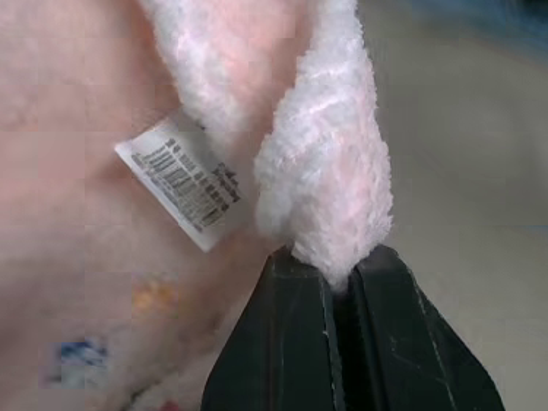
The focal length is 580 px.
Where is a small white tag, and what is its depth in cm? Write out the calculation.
Pixel: (180, 180)
Edge pixels: (149, 129), (234, 229)
Size in pixels = √((234 - 149)² + (229 - 129)²) = 131 px
Real size ≈ 2.6 cm
Distance from the camera = focal length · real size / size in pixels = 580 · 2.6 / 131 = 11.5 cm
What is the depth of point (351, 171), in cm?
8.4
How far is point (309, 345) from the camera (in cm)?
6.7
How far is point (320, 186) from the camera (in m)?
0.080
